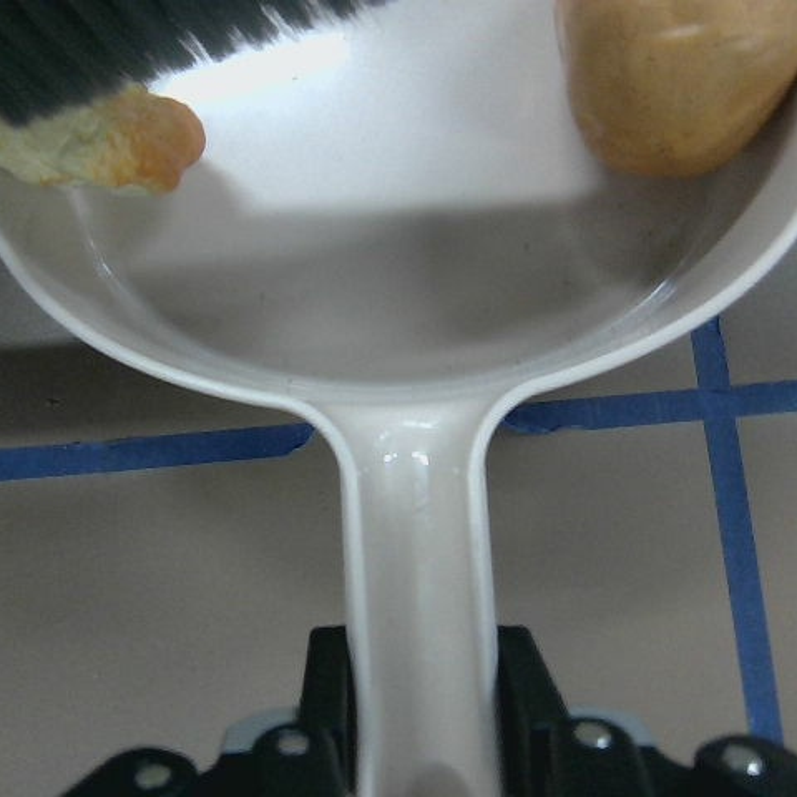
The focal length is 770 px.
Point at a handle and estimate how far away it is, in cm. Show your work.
Position in the image: (412, 460)
Edge pixels: (347, 602), (492, 599)
Apparent span = sqrt((492 - 347)**2 + (602 - 599)**2) = 145 px
True span ~ 2.8 cm
Depth = focal length * true span / apparent span = 770 * 2.8 / 145 = 14.9 cm
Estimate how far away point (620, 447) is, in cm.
23.7
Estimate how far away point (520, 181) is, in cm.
23.5
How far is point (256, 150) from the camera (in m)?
0.24
